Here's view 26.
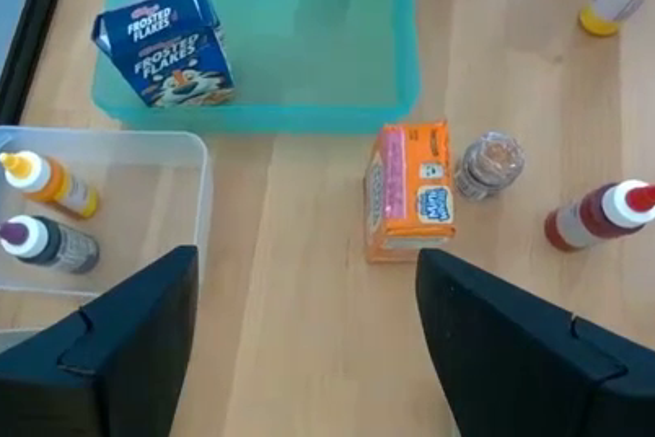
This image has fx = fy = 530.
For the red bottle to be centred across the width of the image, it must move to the left.
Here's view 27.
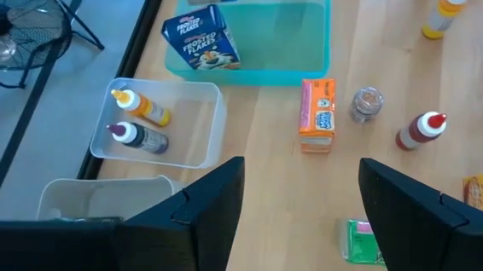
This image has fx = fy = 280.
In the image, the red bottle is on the right.
